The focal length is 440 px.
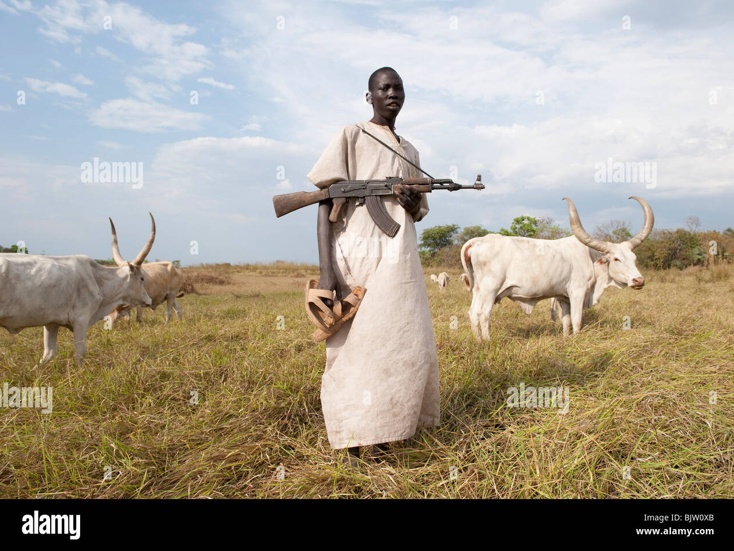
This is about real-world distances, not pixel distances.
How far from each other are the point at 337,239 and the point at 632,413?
233 cm

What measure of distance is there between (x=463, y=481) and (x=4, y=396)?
396 cm

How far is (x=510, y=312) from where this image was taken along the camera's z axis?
7.86m

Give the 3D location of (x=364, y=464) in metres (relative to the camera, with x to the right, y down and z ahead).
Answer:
(-0.01, 1.09, 2.56)

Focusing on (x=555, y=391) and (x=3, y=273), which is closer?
(x=555, y=391)

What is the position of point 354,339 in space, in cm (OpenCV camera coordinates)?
(-7, 36, 252)

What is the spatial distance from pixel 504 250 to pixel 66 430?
5.19 metres

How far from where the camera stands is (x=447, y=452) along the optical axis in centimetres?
268

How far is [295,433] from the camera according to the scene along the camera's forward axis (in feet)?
10.2

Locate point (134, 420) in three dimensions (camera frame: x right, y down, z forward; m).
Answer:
(-1.75, 1.10, 3.36)

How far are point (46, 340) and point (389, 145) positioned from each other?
4.90 meters

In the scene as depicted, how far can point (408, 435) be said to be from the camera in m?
2.52

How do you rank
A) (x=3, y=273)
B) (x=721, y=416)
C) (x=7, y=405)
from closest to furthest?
(x=721, y=416) → (x=7, y=405) → (x=3, y=273)

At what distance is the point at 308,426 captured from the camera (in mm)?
3224

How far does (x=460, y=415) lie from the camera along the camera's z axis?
3.27m

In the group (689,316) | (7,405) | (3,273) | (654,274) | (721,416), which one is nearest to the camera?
(721,416)

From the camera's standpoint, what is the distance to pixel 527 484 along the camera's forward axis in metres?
2.40

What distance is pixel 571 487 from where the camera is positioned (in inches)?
94.5

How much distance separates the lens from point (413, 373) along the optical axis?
2523 mm

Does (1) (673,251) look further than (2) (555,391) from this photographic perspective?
Yes

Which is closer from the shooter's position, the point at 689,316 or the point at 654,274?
the point at 689,316

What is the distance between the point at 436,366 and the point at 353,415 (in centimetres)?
61

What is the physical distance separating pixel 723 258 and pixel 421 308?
19783 mm
